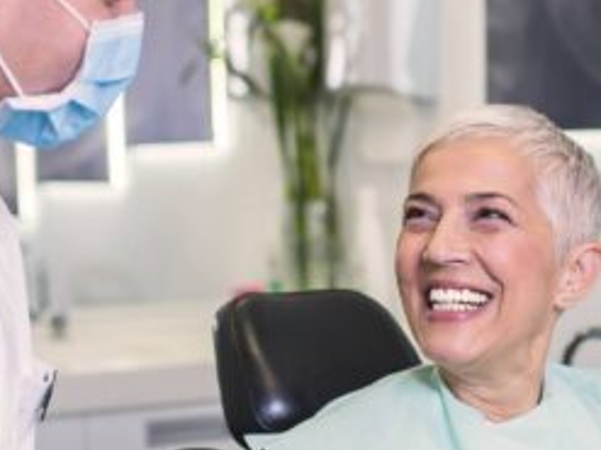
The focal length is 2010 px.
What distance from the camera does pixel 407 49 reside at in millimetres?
3899

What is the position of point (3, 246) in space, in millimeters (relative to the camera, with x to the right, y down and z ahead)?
(-235, 17, 1603)

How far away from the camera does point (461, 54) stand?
3.95 metres

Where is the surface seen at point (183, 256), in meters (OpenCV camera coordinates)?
(-0.22, 0.06, 3.83)

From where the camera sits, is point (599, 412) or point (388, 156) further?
point (388, 156)

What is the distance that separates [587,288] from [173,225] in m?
1.79

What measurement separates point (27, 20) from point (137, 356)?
7.32ft

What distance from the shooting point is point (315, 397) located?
2.15 meters

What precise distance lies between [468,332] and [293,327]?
25 cm

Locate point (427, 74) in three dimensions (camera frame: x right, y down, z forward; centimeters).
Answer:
(25, -30, 394)

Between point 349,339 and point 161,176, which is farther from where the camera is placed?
point 161,176

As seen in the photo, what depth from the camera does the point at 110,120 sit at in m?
3.73

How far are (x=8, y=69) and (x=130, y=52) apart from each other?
0.46 ft

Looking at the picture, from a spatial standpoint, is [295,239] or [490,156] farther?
[295,239]

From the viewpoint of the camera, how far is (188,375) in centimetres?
349

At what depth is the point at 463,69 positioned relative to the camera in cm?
395

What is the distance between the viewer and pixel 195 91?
12.7ft

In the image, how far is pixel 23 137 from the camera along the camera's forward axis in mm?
1537

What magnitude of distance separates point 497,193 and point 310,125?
6.51 ft

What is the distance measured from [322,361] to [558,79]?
170cm

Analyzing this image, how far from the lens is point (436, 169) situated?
2.05 m
